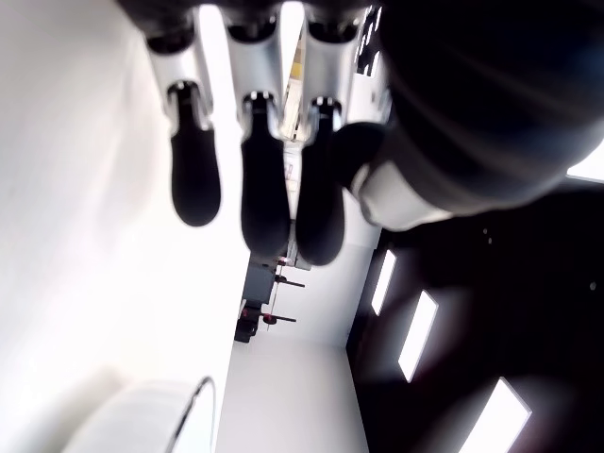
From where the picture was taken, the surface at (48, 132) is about 0.07m away.
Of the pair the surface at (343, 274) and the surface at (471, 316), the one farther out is the surface at (343, 274).
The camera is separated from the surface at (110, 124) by 0.09m.
